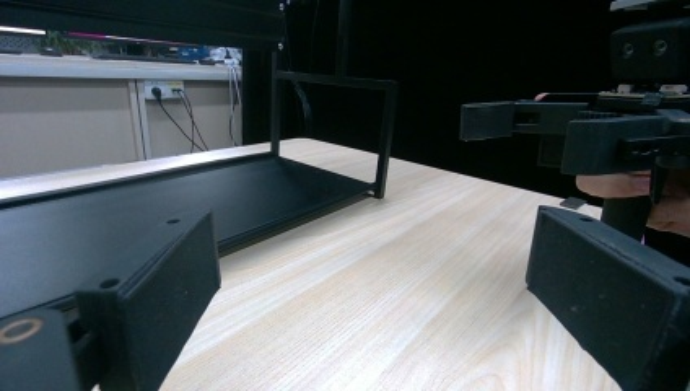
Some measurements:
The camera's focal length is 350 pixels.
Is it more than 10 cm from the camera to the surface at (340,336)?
Yes.

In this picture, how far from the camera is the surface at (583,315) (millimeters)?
81 mm, roughly.

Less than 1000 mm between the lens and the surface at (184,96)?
No.

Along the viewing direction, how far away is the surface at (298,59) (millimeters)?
I'd estimate 1406 mm.

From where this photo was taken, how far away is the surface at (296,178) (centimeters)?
Close to 43.8 cm.

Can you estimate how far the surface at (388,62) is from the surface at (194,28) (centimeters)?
It comes to 96.9 cm.

